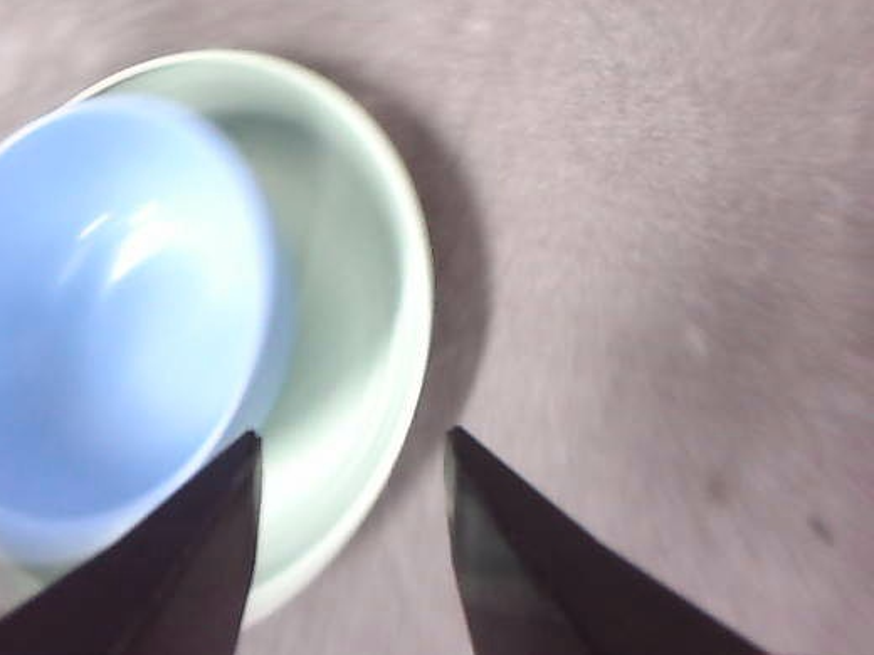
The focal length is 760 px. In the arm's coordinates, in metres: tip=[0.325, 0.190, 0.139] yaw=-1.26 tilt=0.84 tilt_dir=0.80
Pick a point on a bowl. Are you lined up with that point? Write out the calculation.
Bowl: pixel (83, 326)
Where the gripper would land if lowered vertically: (530, 497)
Gap right in the image: about -0.153 m
Gap up in the image: about 0.062 m
Image right, in the arm's axes = (cos(yaw), sin(yaw)) = (cos(-1.26), sin(-1.26)) = (0.306, -0.952)
Image up, in the arm's axes = (-sin(yaw), cos(yaw)) = (0.952, 0.306)
Move = gap right * image right + gap up * image up = -0.153 * (0.306, -0.952) + 0.062 * (0.952, 0.306) = (0.012, 0.165) m
Target = tip + move = (0.325, 0.190) + (0.012, 0.165) = (0.337, 0.355) m
Distance to move = sqrt(0.012^2 + 0.165^2) = 0.165 m
Lined up (within 0.02 m)? 0.165 >= 0.02, so no
